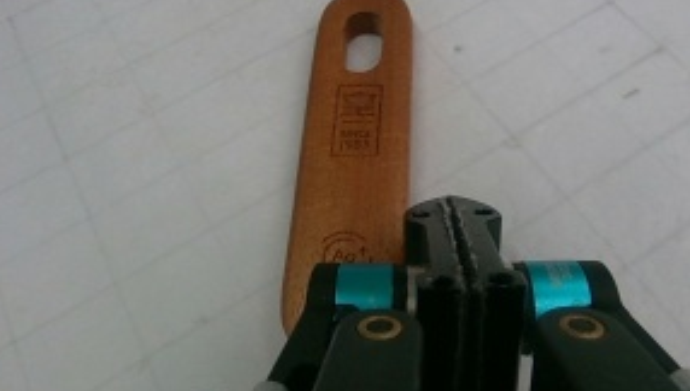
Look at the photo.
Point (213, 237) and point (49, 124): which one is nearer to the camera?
Point (213, 237).
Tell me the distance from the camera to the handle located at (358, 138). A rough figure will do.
5 in.
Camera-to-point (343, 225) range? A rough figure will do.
4 in.
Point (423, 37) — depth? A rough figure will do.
6 in.
